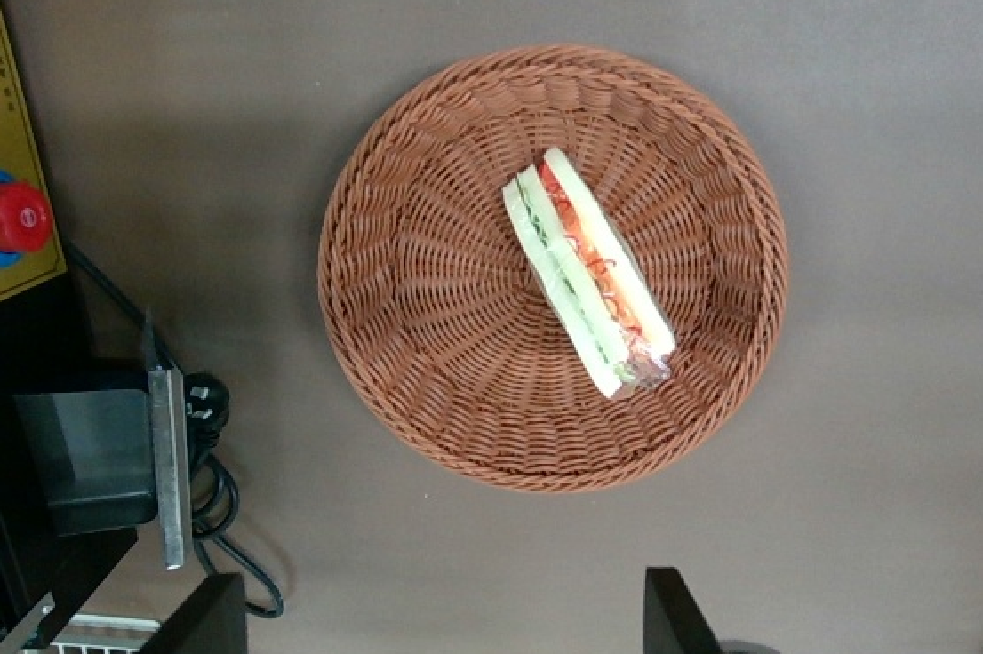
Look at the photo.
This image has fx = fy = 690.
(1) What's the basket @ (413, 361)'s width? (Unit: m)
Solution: 0.288
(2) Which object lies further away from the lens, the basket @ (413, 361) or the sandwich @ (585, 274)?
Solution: basket
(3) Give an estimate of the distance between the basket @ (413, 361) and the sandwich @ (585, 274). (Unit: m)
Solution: 0.164
